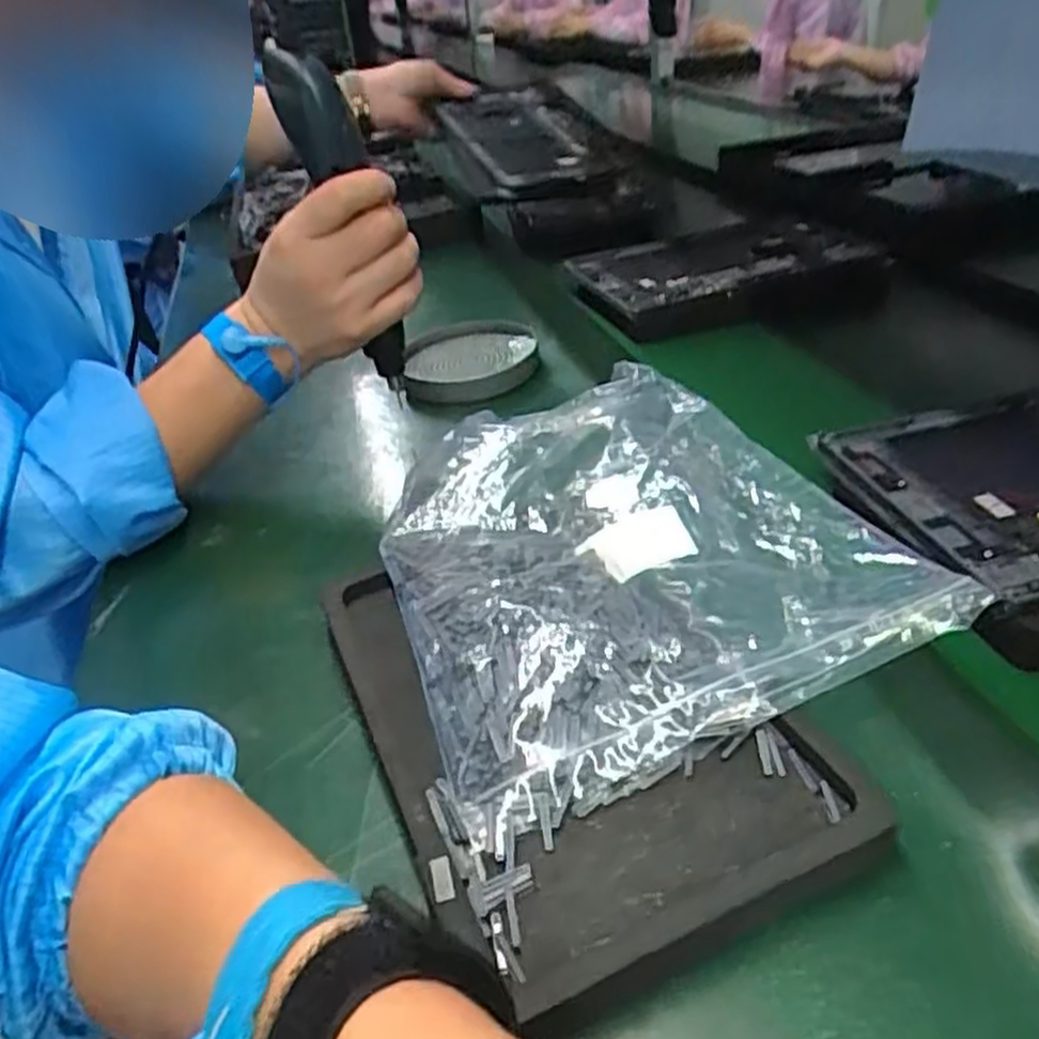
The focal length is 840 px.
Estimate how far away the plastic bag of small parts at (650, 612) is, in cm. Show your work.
Endpoints: (472, 849), (984, 587)
Real span ~ 29.4 cm
Span in the image = sqrt((984 - 472)**2 + (849 - 587)**2) = 575 px
Distance = focal length * real span / span in the image = 840 * 29.4 / 575 = 42.9 cm
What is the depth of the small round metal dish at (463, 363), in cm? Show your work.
Endpoints: (404, 367), (539, 359)
Real span ~ 11.2 cm
Span in the image = sqrt((539 - 404)**2 + (367 - 359)**2) = 135 px
Distance = focal length * real span / span in the image = 840 * 11.2 / 135 = 69.7 cm
